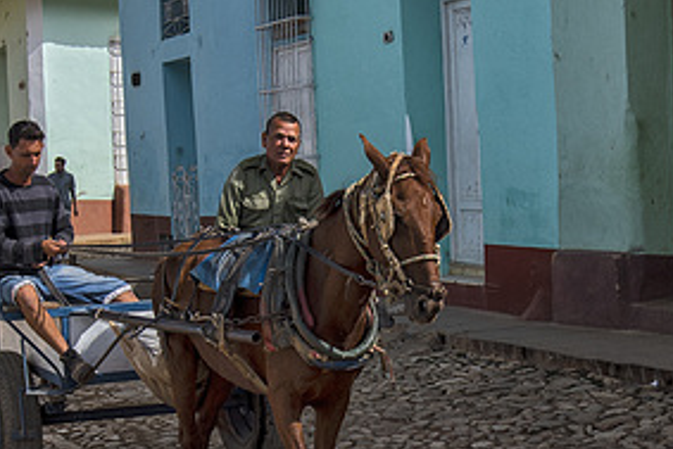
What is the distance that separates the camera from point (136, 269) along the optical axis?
1620cm

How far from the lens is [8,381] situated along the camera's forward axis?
5.92 meters

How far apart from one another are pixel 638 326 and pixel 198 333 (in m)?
4.60

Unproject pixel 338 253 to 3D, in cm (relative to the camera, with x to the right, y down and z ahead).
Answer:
(1, 9, 440)

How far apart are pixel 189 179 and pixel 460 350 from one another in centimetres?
808

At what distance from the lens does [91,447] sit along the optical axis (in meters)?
7.01

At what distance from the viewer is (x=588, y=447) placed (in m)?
6.24

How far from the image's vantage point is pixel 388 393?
7.98 m

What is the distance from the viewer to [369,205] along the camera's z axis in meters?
4.11

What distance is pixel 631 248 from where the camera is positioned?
8.97m

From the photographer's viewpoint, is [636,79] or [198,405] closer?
[198,405]

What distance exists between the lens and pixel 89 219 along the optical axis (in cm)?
2344

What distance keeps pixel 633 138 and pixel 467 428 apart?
2969mm

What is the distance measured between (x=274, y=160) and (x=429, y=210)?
1.83 meters

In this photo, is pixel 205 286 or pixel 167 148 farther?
pixel 167 148

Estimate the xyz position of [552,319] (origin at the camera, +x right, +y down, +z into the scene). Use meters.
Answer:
(1.59, 0.70, 9.64)

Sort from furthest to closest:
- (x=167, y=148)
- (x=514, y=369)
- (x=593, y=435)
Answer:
(x=167, y=148), (x=514, y=369), (x=593, y=435)

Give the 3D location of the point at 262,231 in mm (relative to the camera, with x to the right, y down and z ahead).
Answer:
(-265, 26, 4910)

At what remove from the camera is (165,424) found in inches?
297

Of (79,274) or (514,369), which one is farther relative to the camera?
(514,369)

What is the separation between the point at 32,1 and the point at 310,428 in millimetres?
18063

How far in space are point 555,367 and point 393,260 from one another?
4530 millimetres

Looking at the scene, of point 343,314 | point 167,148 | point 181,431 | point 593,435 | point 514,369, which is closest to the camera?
point 343,314
